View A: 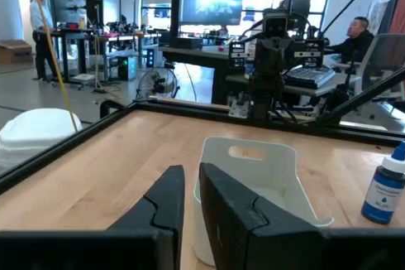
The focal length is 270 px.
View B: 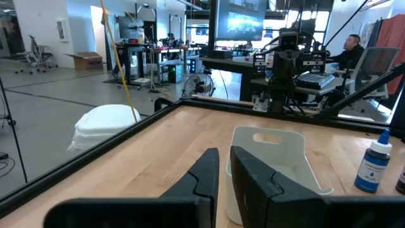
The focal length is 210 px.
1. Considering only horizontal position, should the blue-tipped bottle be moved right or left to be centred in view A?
left
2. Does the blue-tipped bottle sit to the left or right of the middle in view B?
right
